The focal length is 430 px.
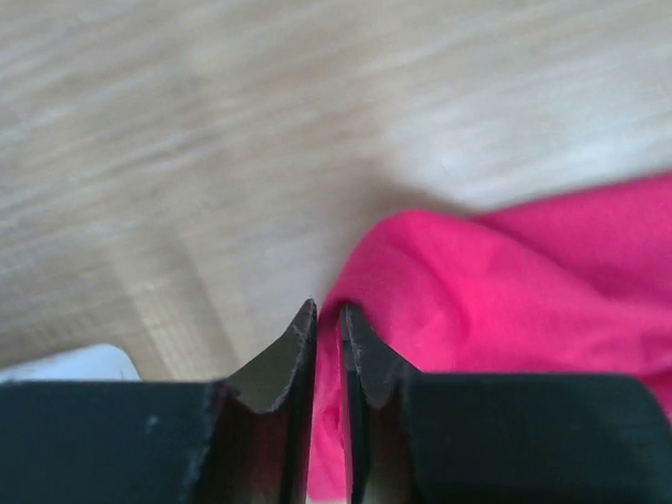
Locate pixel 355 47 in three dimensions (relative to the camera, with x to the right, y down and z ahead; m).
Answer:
(0.009, -0.099, 0.210)

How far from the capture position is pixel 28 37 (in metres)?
0.23

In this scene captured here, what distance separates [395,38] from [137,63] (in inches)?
5.20

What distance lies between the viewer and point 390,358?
0.10 metres

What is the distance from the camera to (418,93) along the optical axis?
21.3 centimetres

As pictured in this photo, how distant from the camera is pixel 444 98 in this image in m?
0.21

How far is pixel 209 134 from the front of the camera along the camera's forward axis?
0.23m

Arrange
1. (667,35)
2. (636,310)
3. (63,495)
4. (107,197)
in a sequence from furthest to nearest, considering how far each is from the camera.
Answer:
(107,197), (636,310), (667,35), (63,495)

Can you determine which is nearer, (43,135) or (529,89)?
(529,89)

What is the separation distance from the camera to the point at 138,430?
0.03m

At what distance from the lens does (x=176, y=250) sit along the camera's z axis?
0.26 metres

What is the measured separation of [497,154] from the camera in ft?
0.72

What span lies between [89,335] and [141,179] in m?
0.12

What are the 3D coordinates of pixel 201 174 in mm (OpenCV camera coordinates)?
(-74, -43, 238)

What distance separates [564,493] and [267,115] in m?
0.22

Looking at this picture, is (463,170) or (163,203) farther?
(163,203)

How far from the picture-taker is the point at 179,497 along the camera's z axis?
3.0cm

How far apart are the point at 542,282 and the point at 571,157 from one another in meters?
0.07

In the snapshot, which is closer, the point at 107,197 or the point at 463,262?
the point at 463,262

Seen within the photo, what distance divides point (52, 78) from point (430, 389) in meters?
0.27

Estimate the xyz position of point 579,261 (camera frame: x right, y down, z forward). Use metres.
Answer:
(0.129, 0.005, 0.226)

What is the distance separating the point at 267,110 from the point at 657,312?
22.9 centimetres

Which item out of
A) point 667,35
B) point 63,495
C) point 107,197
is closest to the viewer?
point 63,495
